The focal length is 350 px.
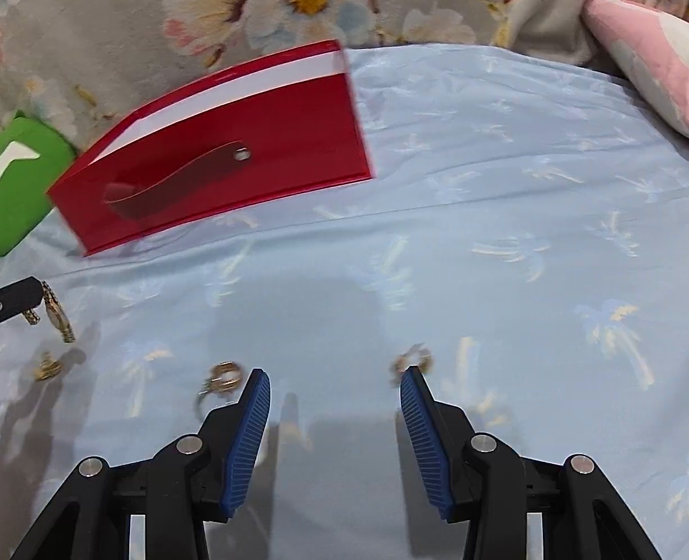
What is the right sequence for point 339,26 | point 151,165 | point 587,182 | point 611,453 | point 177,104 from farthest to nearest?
point 339,26, point 177,104, point 151,165, point 587,182, point 611,453

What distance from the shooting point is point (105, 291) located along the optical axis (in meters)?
0.245

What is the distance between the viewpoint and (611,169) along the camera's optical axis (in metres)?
0.232

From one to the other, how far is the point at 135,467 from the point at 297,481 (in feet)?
0.234

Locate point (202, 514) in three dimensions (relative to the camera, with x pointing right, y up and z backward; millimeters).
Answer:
(-31, -52, -60)

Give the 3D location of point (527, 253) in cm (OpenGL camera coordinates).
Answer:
(10.7, 1.6, -18.3)

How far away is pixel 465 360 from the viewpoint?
14.6 cm

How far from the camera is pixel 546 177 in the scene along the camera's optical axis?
0.235 metres

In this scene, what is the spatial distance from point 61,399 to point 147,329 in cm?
8.9

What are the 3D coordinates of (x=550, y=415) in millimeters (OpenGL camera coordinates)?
(86, -55, -117)

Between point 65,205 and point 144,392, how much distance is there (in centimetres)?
25.0

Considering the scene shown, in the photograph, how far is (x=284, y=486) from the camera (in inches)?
4.74

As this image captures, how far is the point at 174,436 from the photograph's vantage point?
0.471ft

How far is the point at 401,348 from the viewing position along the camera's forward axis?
0.158 metres

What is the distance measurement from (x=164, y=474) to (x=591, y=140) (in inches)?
16.31

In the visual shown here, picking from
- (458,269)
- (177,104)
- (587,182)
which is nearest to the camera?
(458,269)

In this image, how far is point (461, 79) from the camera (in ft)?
1.319

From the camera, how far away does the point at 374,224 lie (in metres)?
0.226

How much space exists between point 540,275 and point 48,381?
1.135ft

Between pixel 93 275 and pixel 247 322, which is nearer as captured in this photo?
pixel 247 322

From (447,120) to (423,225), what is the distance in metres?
0.199

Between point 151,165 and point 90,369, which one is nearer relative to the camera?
point 90,369

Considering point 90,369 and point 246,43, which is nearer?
point 90,369
